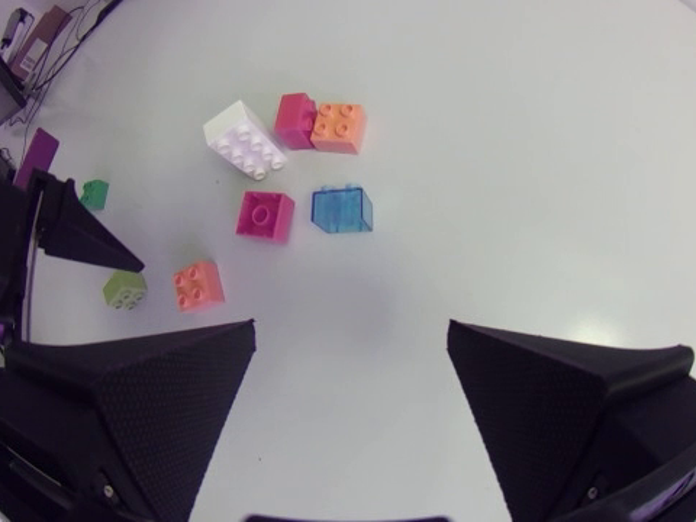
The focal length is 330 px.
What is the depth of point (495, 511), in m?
0.155
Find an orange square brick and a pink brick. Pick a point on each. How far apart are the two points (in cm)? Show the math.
Orange square brick: pixel (337, 132), depth: about 21.0 cm
Pink brick: pixel (296, 116), depth: about 21.0 cm
Gap across the image: about 3.1 cm
Depth gap = 21.0 - 21.0 = 0.0 cm
Total distance = sqrt(gap across the image^2 + depth gap^2) = sqrt(3.1^2 + 0.0^2) = 3.1 cm
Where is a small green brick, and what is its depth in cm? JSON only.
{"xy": [125, 289], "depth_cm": 23.0}
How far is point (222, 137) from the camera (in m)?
0.186
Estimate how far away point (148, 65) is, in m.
0.338
